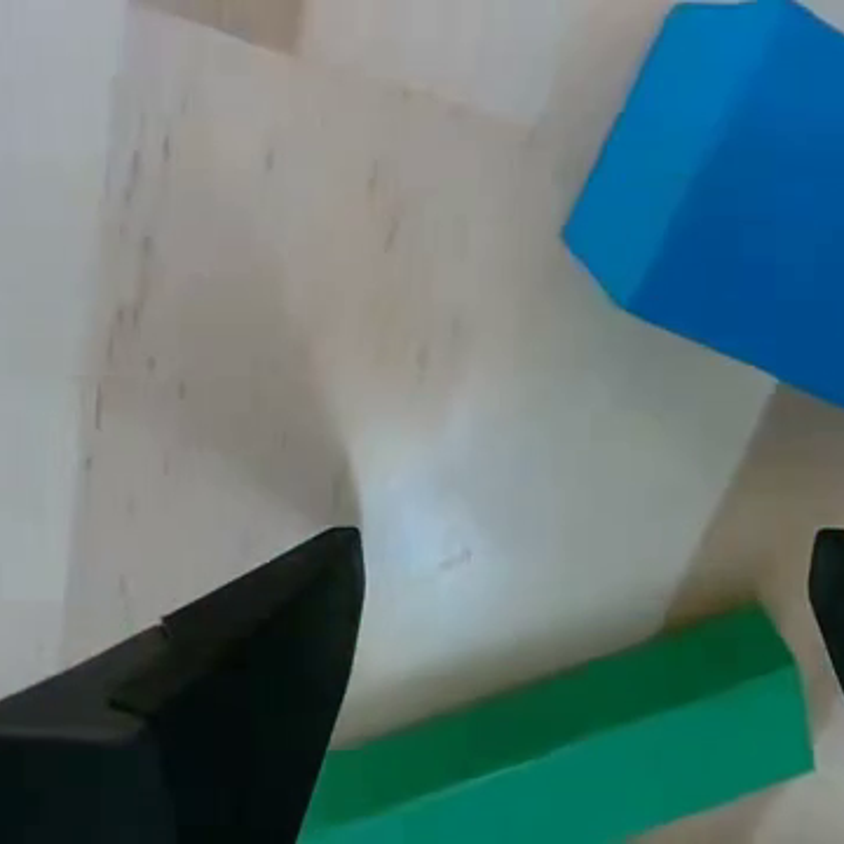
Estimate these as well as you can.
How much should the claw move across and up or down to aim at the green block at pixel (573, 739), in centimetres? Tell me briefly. 0.1 cm left and 3.4 cm down.
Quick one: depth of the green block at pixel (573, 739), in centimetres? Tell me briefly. About 12.3 cm from the camera.
